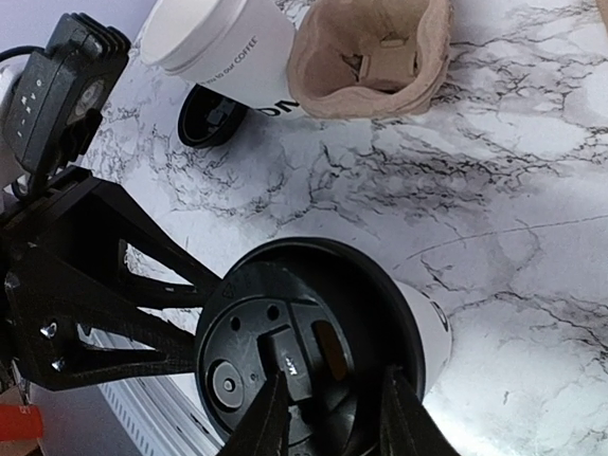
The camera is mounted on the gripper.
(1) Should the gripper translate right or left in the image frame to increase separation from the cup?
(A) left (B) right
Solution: (B) right
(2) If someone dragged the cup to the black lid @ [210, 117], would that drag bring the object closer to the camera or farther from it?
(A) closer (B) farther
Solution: (B) farther
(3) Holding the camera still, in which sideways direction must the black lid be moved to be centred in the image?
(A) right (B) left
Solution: (A) right
